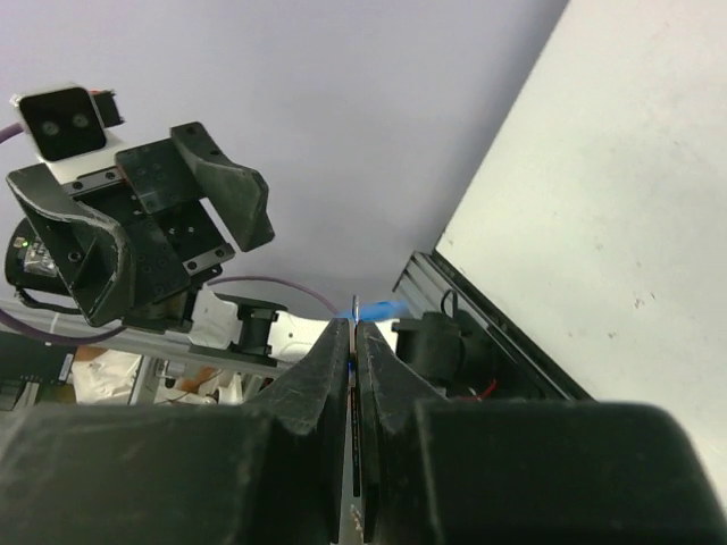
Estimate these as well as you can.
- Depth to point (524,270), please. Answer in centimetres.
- approximately 60.3 centimetres
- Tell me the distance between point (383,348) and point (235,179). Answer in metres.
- approximately 0.171 metres
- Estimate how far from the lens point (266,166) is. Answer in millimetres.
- approximately 685 millimetres
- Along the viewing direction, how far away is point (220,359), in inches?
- approximately 25.6 inches
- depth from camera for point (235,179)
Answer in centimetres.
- approximately 24.8 centimetres
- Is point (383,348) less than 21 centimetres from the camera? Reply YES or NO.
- YES
